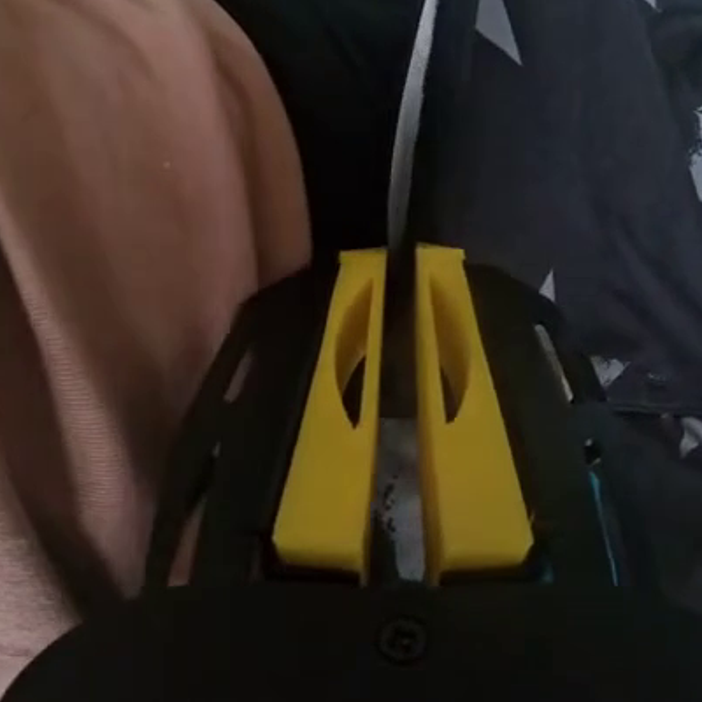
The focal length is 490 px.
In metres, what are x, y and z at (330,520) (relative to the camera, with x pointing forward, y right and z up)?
(0.068, -0.003, -0.024)

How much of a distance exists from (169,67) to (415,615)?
0.519 ft

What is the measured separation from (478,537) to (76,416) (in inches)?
3.54

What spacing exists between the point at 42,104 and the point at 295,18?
140 mm

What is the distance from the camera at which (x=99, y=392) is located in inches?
4.27

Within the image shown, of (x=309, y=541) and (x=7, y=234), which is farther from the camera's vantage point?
(x=7, y=234)

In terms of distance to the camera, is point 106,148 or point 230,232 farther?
point 230,232

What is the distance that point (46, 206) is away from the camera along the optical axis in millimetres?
102

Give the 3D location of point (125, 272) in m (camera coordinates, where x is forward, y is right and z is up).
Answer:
(0.120, -0.059, 0.018)

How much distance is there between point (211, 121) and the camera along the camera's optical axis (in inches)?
5.45

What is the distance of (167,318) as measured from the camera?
130 millimetres

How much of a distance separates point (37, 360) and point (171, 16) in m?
0.121

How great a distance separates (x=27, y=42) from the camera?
0.335 feet

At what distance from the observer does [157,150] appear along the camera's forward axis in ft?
0.425

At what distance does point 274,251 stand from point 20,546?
0.116m

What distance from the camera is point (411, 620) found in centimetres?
5.3

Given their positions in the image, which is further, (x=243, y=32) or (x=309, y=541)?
(x=243, y=32)

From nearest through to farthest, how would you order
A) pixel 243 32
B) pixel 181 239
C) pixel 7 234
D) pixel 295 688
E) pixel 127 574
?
pixel 295 688, pixel 7 234, pixel 127 574, pixel 181 239, pixel 243 32

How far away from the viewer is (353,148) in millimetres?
194

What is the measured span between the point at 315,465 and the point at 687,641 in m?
0.056

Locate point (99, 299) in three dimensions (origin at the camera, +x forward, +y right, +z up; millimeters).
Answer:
(113, -62, 11)

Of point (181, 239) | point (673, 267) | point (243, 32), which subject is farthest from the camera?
point (673, 267)

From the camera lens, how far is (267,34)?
18.7 centimetres
